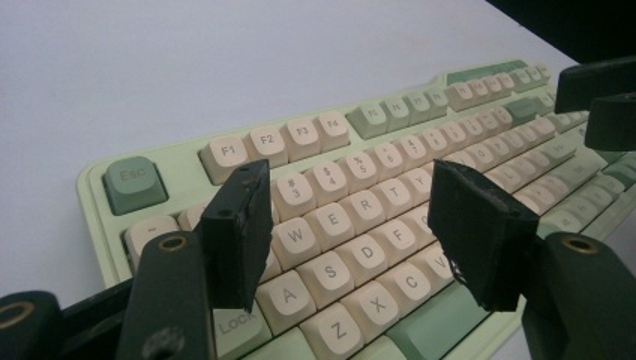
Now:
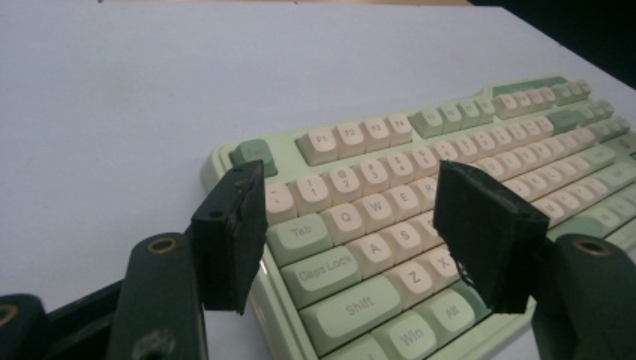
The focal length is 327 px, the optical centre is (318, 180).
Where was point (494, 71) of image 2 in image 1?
[451, 54]
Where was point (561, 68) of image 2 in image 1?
[521, 50]
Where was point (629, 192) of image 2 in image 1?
[589, 190]
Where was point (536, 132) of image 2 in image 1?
[493, 126]
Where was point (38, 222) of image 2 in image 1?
out of view
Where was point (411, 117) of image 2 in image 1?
[350, 114]
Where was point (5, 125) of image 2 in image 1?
out of view
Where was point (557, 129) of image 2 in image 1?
[515, 121]
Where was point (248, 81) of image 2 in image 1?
[160, 74]
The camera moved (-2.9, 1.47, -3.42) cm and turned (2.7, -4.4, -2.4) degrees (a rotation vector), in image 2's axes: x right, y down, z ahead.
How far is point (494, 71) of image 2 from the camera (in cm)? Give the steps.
Same point in image 1: (451, 54)
Lens distortion: small
Corrected for the turn = (451, 54) rotated by (-2.7, 4.4, 2.4) degrees = (484, 74)
Shift in x = 484 - 494 = -10 px
Pixels from centre = 484 - 318 = 166 px
Depth = (focal length * move right - pixels from centre * move ahead) / shift = (327 * (-2.9) - 166 * (-3.42)) / (-10) = (-948.3 - (-567.72)) / (-10) = -380.58 / (-10) = 38.1 cm
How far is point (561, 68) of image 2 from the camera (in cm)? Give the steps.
Same point in image 1: (521, 50)
Lens distortion: small
Corrected for the turn = (521, 50) rotated by (-2.7, 4.4, 2.4) degrees = (559, 71)
Shift in y = 71 - 68 = 3 px, too small to triangulate
Depth by eye ≈ 43.4 cm
